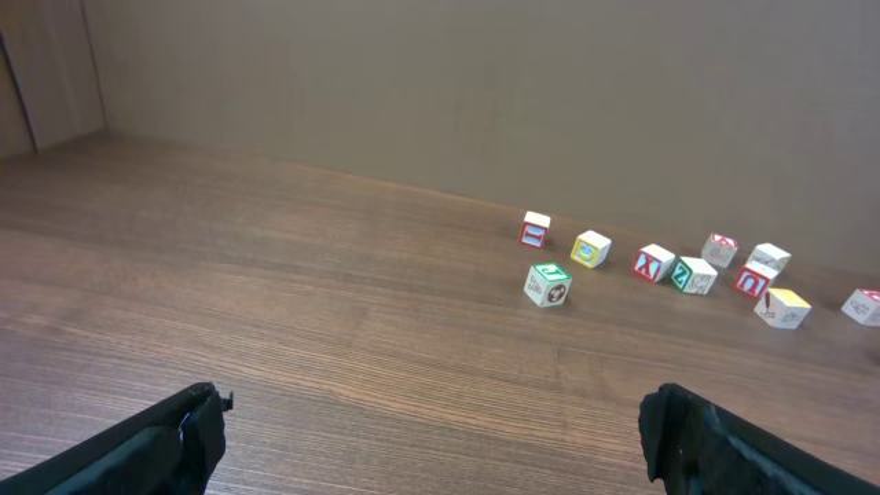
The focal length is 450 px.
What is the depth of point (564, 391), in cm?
33.8
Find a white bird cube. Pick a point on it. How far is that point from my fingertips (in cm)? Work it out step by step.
Where the fingertips would meet: at (436, 406), depth ~ 9.5 cm
White bird cube: at (780, 308), depth ~ 45.1 cm
Ahead = object depth - fingertip depth = 45.1 - 9.5 = 35.6 cm
Right of the fingertips ~ 34.8 cm
Down from the fingertips ~ 2.8 cm
Total distance = sqrt(ahead**2 + right**2 + down**2) = sqrt(35.6**2 + 34.8**2 + 2.8**2) = 49.9 cm
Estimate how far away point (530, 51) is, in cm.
52.8
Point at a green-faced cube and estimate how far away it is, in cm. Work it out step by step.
Position in the image: (547, 281)
Opposite edges: (540, 306), (554, 263)
Size in pixels = sqrt((554 - 540)**2 + (306 - 263)**2) = 45 px
Real size ~ 4.5 cm
Depth = focal length * real size / size in pixels = 450 * 4.5 / 45 = 45.0 cm
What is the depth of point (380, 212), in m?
0.543
